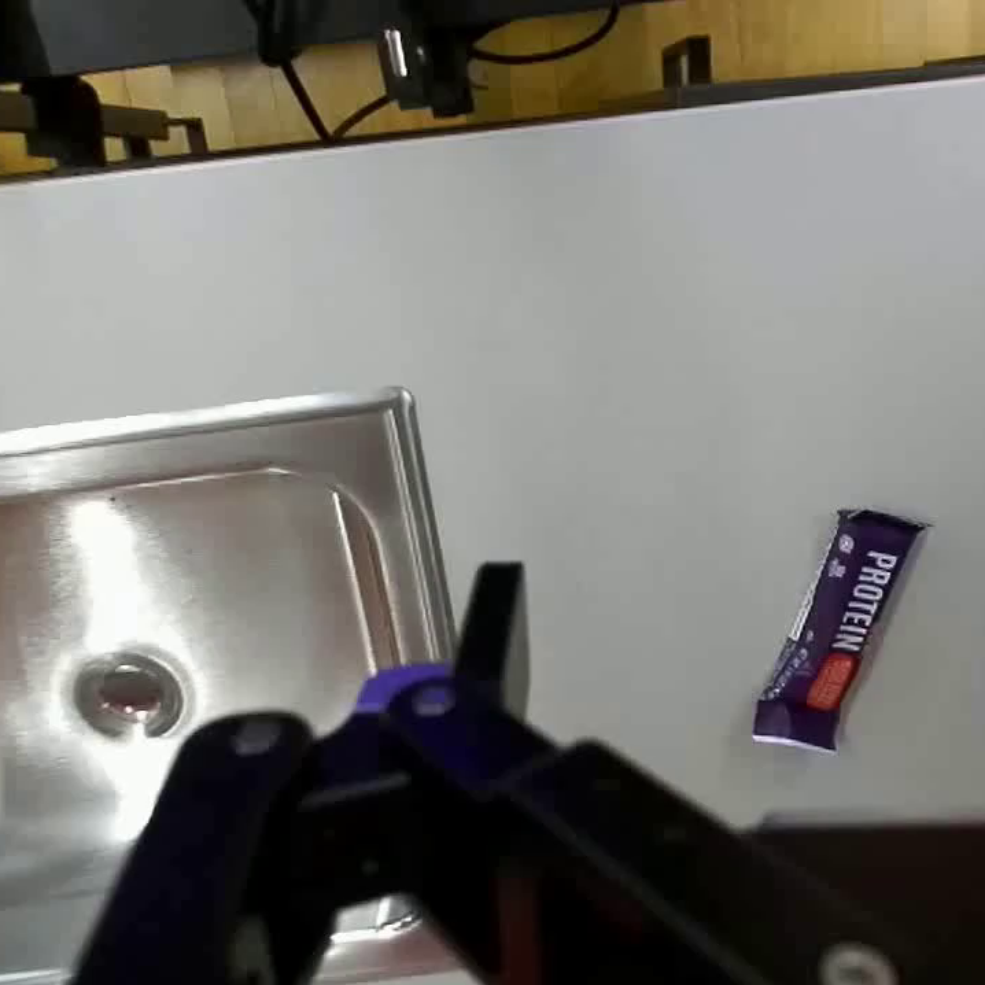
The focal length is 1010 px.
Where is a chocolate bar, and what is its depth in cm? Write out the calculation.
Location: (845, 608)
Endpoints: (789, 744), (882, 514)
Size in pixels = sqrt((882 - 789)**2 + (744 - 514)**2) = 248 px
True size ~ 13.6 cm
Distance = focal length * true size / size in pixels = 1010 * 13.6 / 248 = 55.4 cm
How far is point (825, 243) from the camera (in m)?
0.467
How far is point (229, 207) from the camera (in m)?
0.448
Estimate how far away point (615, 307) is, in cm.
47.3
